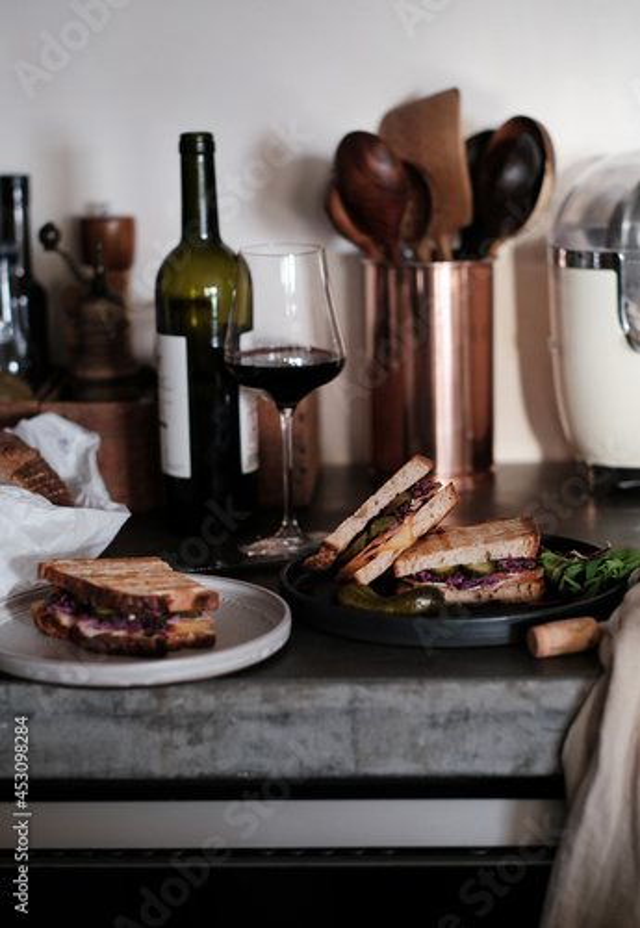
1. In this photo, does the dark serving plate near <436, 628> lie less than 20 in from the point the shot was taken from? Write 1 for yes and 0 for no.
0
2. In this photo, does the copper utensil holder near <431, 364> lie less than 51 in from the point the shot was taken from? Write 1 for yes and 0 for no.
0
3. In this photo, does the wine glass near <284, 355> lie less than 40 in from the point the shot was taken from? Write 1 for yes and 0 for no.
0
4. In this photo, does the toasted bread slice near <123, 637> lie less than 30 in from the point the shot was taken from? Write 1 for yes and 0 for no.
0
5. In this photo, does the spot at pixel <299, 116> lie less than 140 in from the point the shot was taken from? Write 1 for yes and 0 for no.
1
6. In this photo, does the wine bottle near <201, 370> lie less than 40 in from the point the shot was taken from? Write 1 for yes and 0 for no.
0
